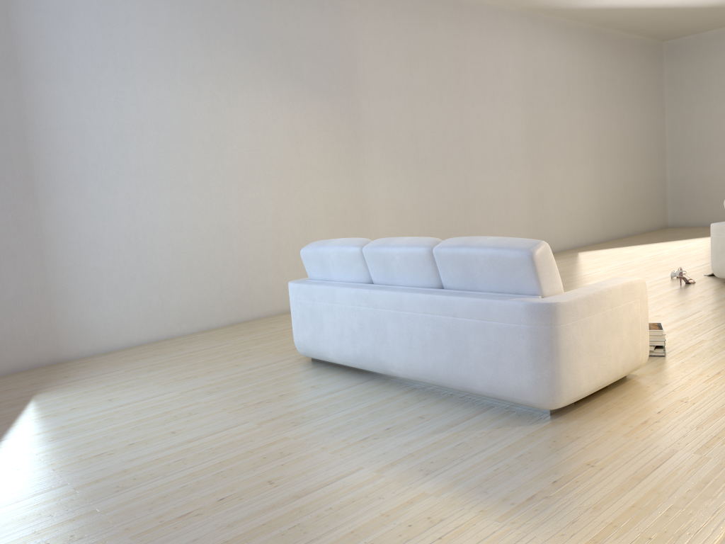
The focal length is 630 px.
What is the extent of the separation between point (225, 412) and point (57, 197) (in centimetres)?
263

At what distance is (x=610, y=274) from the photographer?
23.5 ft

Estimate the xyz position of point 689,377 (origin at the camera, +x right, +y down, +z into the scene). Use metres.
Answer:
(1.77, 0.57, 3.40)

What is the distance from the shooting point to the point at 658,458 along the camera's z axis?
8.09 ft

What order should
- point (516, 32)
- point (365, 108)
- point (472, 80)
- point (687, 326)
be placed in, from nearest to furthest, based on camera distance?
point (687, 326) < point (365, 108) < point (472, 80) < point (516, 32)

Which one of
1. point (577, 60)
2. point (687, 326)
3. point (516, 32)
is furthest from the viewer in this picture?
point (577, 60)

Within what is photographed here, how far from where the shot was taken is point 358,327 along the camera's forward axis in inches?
151

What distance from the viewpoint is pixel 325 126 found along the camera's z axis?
22.1ft

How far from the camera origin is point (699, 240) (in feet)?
32.1

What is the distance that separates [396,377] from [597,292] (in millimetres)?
1326

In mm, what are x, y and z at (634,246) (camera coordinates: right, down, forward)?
(4233, -403, 9788)

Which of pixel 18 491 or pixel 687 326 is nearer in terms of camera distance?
pixel 18 491

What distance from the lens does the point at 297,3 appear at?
21.1 ft

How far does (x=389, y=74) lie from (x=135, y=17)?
2995 mm

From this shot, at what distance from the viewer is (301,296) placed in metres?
4.24

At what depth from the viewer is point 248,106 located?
20.0 feet

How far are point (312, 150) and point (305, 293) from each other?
2.82 metres

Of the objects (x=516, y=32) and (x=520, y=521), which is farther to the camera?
(x=516, y=32)

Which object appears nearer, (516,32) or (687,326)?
(687,326)

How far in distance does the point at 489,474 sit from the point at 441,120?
20.2 ft

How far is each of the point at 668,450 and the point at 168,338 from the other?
430 cm

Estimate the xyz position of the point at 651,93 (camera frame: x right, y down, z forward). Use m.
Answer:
(5.45, -3.36, 11.83)

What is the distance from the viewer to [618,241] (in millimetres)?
10603
